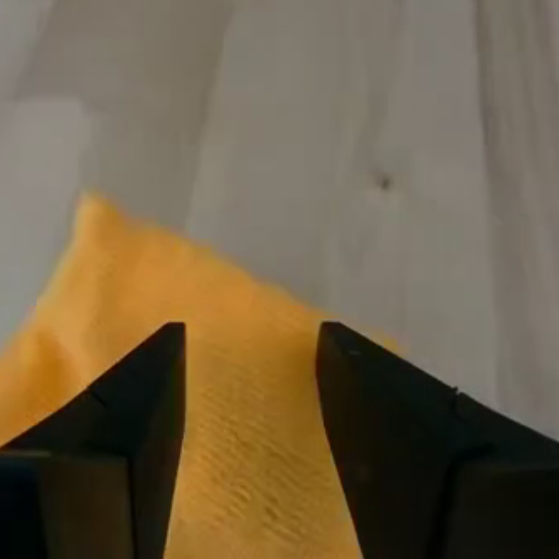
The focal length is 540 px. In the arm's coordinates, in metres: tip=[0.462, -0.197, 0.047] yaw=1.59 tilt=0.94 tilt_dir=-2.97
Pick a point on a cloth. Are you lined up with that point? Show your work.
Cloth: at (261, 508)
Where the gripper would land if it went straight down: (271, 414)
Offset right in the image ≈ -0.003 m
Offset up in the image ≈ -0.023 m
Image right, in the arm's axes = (cos(yaw), sin(yaw)) = (cos(1.59), sin(1.59)) = (-0.019, 1.000)
Image up, in the arm's axes = (-sin(yaw), cos(yaw)) = (-1.000, -0.019)
Move = offset right × image right + offset up × image up = -0.003 × (-0.019, 1.000) + (-0.023) × (-1.000, -0.019) = (0.023, -0.003) m
Target = tip + move = (0.462, -0.197) + (0.023, -0.003) = (0.485, -0.200) m
Distance to move = √(0.023² + (-0.003)²) = 0.023 m
Lined up (within 0.02 m)? 0.023 ≥ 0.02, so no
